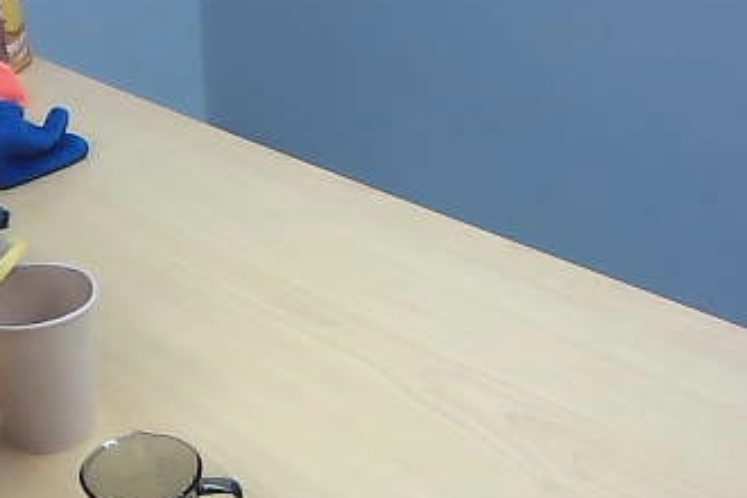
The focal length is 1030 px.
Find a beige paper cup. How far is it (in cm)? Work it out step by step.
Pixel: (32, 318)
Edges: (35, 263), (35, 451)
Size in pixels = 451 − 263 = 188 px
Physical size ≈ 11.0 cm
Depth = focal length × physical size / size in pixels = 1030 × 11.0 / 188 = 60.3 cm
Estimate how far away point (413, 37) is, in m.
1.98
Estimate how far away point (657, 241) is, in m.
1.76
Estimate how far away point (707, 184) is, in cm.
165.4
